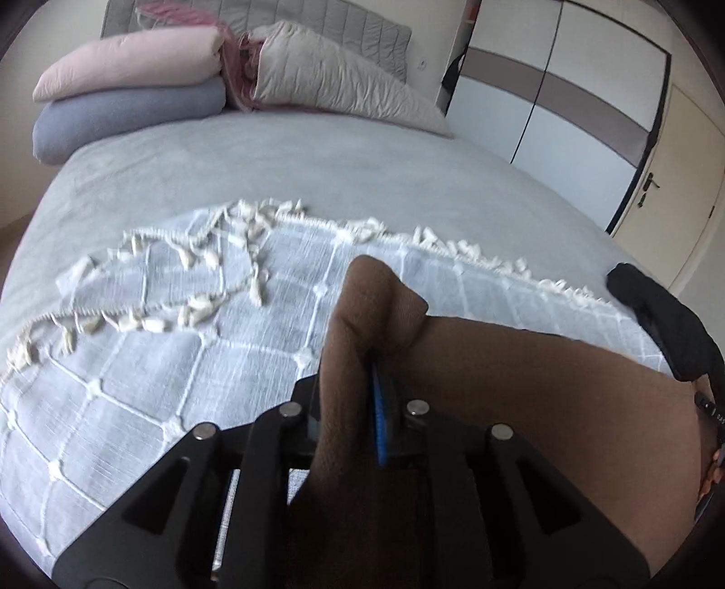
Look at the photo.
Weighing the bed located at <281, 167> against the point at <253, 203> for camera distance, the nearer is the point at <253, 203>.
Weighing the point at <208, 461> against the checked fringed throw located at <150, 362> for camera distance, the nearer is the point at <208, 461>.
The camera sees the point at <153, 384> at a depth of 10.4cm.
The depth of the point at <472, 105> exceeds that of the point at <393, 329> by 151.1cm.
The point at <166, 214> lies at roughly 22.2cm from the camera.
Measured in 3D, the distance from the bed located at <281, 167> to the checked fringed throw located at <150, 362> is 32.4cm.
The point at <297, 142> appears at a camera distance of 48.1cm.
